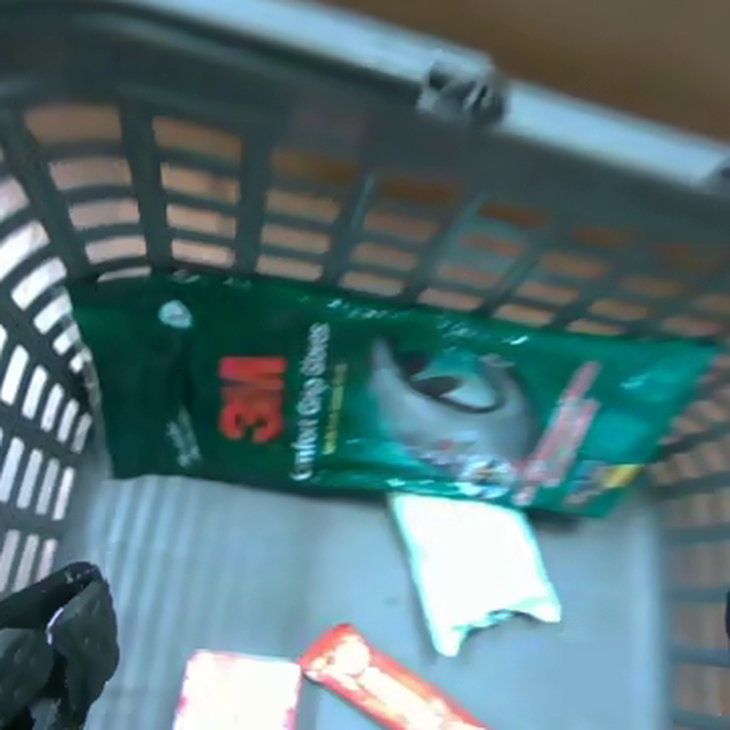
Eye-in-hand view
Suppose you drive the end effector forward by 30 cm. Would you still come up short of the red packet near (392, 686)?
nope
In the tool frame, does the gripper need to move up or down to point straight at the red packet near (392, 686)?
down
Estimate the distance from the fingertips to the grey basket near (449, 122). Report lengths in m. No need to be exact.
about 0.15 m
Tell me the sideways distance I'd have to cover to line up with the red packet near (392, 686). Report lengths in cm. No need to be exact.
2 cm left
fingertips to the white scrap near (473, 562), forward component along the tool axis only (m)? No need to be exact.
about 0.21 m
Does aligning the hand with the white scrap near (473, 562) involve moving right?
yep
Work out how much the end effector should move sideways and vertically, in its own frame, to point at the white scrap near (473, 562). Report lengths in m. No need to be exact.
0.02 m right and 0.19 m down
